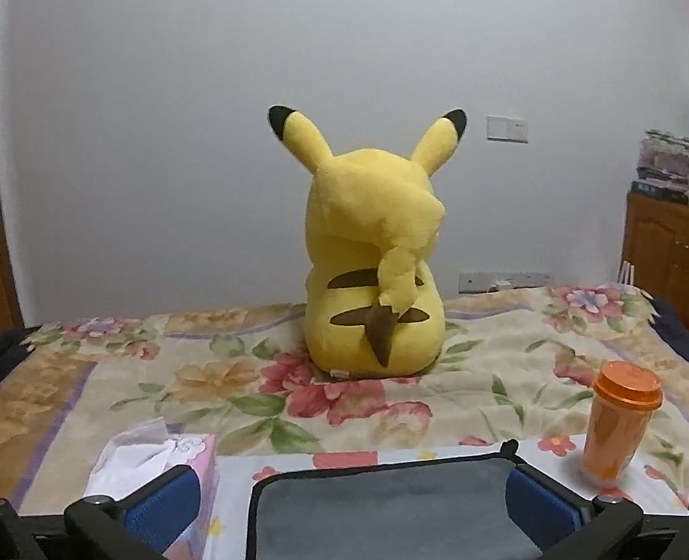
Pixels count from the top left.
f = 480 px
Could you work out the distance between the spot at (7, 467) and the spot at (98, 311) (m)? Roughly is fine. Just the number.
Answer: 1.4
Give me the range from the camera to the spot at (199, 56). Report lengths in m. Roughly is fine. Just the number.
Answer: 1.5
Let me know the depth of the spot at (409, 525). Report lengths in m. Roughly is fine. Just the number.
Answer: 0.4
